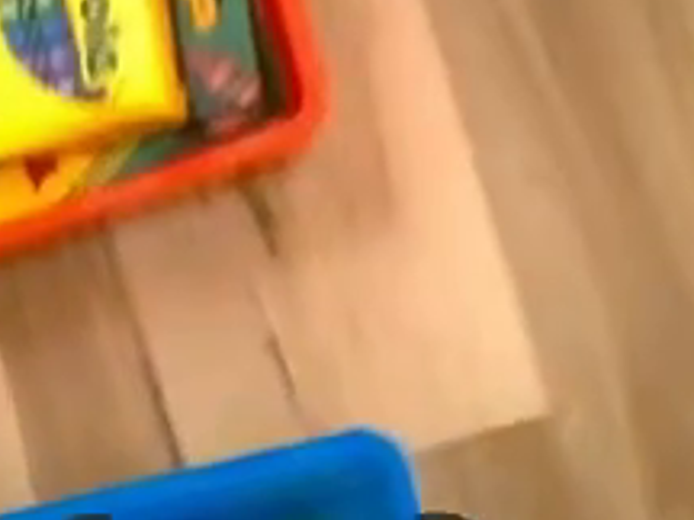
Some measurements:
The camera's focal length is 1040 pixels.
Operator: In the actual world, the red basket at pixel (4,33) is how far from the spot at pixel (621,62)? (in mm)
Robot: 140
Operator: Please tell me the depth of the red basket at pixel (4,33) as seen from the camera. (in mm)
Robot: 237
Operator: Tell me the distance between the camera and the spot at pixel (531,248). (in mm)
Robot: 251
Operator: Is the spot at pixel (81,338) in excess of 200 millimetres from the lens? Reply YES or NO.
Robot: YES.
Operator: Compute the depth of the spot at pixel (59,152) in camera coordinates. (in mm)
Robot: 241
